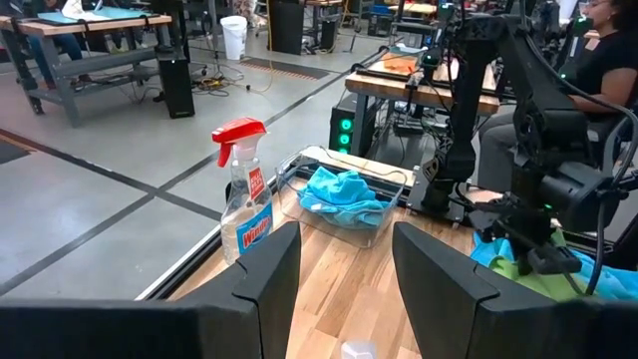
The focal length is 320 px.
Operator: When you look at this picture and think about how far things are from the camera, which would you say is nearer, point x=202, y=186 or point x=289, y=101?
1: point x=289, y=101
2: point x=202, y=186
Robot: 2
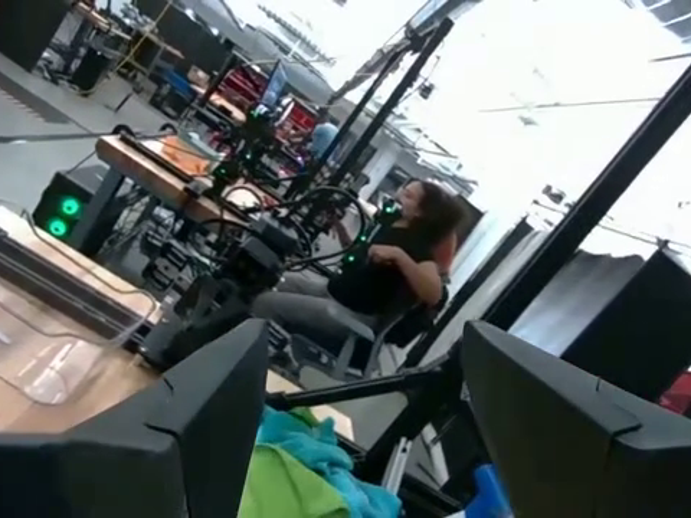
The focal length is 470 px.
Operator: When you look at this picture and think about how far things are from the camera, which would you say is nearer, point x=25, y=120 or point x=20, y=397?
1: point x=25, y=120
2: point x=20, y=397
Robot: 2
